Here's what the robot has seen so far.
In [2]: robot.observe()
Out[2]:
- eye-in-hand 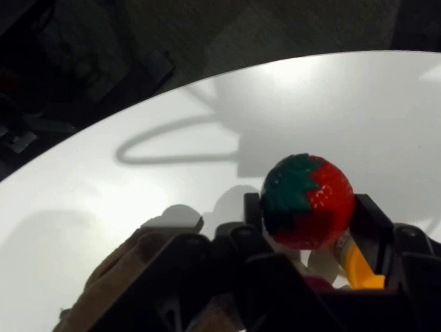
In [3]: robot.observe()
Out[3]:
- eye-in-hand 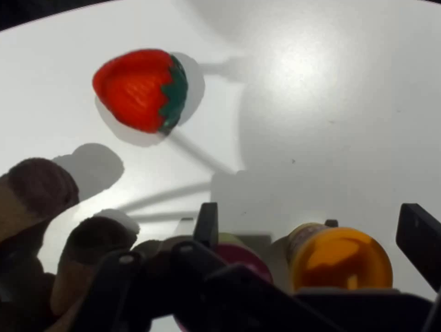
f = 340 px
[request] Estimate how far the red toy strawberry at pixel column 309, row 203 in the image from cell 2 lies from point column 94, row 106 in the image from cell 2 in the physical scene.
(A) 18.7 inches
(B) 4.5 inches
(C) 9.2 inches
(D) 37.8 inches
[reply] (D)
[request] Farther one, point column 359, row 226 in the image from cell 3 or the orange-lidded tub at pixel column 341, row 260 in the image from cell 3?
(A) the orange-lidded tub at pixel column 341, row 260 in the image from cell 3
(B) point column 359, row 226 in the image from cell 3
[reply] (B)
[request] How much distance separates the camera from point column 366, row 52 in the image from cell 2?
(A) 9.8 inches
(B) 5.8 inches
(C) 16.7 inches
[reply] (A)
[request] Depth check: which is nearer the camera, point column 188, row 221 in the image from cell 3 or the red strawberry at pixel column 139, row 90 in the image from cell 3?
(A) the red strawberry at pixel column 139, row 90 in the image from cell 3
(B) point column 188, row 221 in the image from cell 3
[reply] (A)
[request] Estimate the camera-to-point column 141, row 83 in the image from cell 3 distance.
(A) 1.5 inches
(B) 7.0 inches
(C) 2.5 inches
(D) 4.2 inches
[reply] (B)
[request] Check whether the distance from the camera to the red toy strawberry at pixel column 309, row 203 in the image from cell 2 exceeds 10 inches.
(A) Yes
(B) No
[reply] (B)
